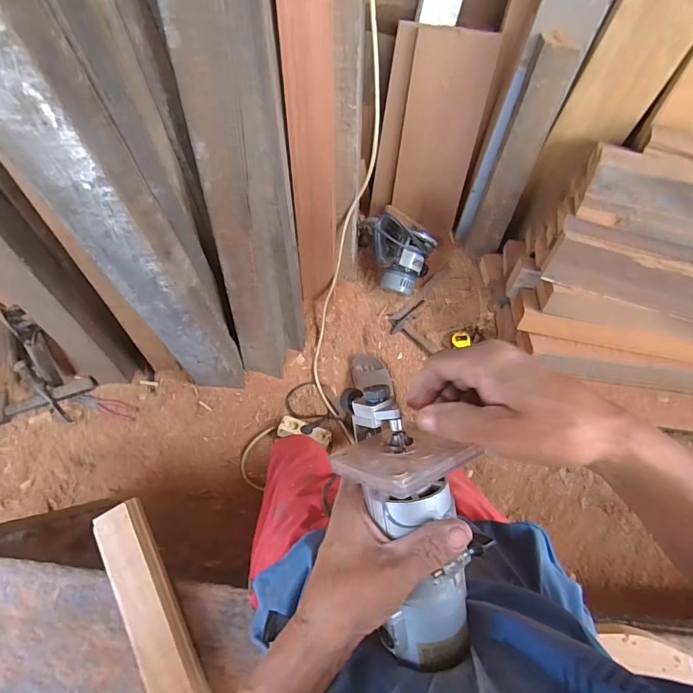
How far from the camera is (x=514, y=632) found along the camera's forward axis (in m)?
0.303

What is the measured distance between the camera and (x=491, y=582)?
39.8cm

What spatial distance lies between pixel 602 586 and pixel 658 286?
805 mm

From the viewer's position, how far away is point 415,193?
1.368 metres

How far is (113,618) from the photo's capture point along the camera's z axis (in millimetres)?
586

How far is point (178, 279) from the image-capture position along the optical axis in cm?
88.1

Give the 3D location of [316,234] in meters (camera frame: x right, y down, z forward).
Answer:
(-0.085, -0.323, 1.181)

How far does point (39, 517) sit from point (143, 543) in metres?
0.529

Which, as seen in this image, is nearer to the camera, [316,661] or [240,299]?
[316,661]

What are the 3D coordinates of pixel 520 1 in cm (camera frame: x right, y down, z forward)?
(42.9, -85.1, 101.2)

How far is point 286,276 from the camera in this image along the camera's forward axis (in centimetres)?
110.9

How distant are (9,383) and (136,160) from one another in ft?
3.162

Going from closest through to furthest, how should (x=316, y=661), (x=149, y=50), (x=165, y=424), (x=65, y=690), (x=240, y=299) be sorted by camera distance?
1. (x=316, y=661)
2. (x=65, y=690)
3. (x=149, y=50)
4. (x=240, y=299)
5. (x=165, y=424)

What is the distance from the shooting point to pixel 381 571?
27.4 cm

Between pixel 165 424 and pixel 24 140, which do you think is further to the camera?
pixel 165 424

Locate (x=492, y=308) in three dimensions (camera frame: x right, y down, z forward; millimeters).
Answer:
(471, -122, 1324)

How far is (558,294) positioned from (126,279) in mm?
1032

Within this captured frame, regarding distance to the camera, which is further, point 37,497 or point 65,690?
point 37,497

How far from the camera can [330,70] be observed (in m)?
0.898

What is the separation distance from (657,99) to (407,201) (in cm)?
68.2

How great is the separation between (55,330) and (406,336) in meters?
0.990

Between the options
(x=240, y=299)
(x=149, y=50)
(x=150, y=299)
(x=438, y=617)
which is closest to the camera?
(x=438, y=617)

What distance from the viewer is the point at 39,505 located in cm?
114.3
